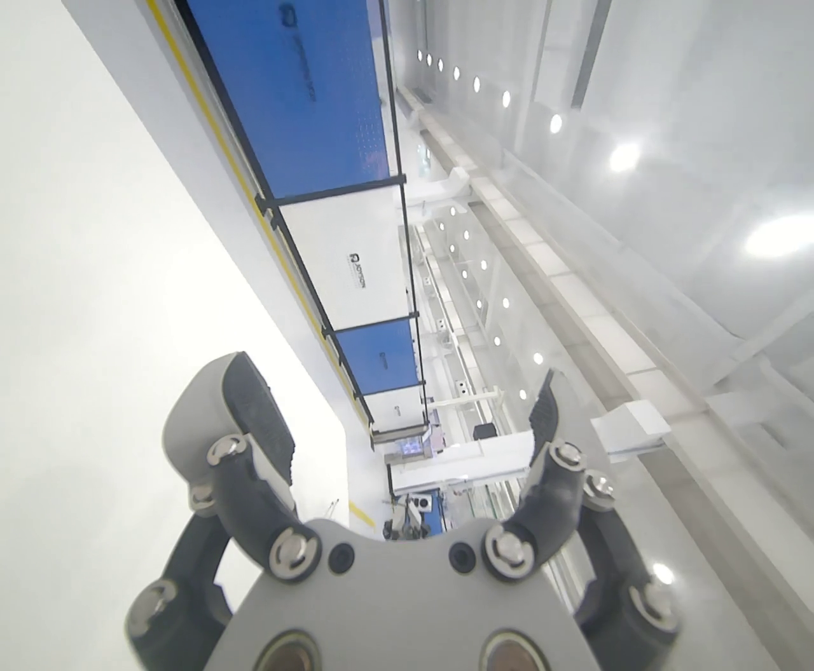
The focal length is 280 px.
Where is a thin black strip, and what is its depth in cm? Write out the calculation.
Location: (397, 180)
Endpoints: (266, 205), (406, 178)
Span in pixels = sqrt((406 - 266)^2 + (205 - 178)^2) = 143 px
True span ≈ 82.3 cm
Distance from the camera = focal length * true span / span in pixels = 280 * 82.3 / 143 = 161.1 cm
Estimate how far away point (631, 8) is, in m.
2.951
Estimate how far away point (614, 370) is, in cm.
371.3
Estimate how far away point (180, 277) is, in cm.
32.4
